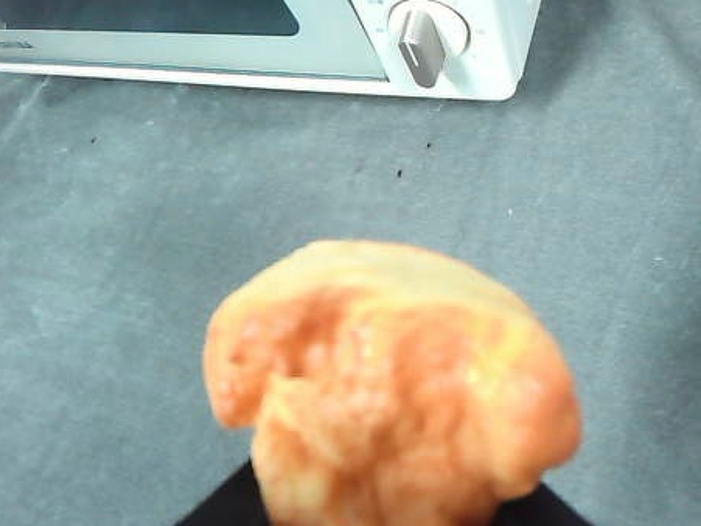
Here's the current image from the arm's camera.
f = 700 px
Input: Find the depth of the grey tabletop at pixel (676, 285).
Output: 0.303 m
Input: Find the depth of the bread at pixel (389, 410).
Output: 0.079 m
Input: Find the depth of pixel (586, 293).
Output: 0.315 m
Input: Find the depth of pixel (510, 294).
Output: 0.098 m
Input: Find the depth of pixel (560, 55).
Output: 0.368 m
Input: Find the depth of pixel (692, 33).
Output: 0.346 m
